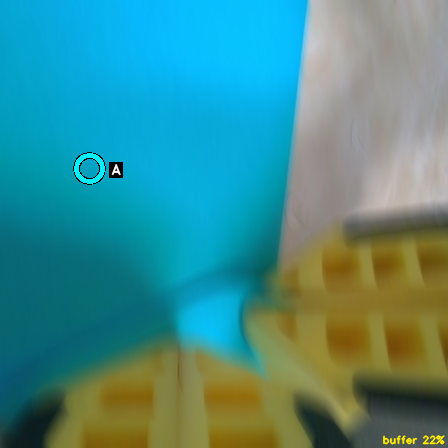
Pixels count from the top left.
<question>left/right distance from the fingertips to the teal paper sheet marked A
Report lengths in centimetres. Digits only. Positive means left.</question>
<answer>+1.6</answer>
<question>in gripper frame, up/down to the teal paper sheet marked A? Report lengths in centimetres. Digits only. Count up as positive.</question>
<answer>+5.3</answer>
